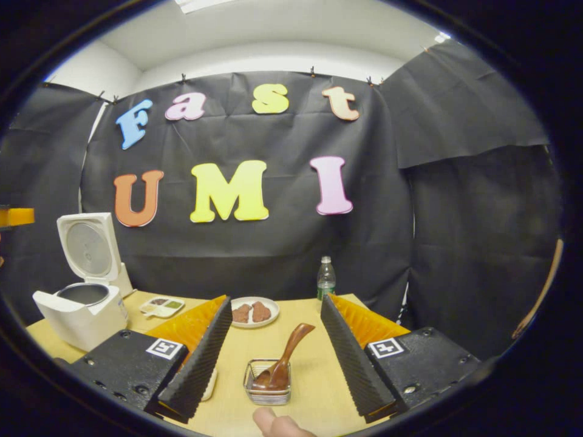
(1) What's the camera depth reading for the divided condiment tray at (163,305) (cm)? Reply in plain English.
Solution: In this image, the depth of the divided condiment tray at (163,305) is roughly 55.6 centimetres.
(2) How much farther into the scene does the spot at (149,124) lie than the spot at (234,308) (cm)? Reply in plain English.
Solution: The spot at (149,124) is farther from the camera than the spot at (234,308) by 10.7 centimetres.
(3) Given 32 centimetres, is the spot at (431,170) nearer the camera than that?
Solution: no
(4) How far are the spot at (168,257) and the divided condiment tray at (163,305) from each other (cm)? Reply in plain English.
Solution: The real-world distance between the spot at (168,257) and the divided condiment tray at (163,305) is approximately 26.3 centimetres.
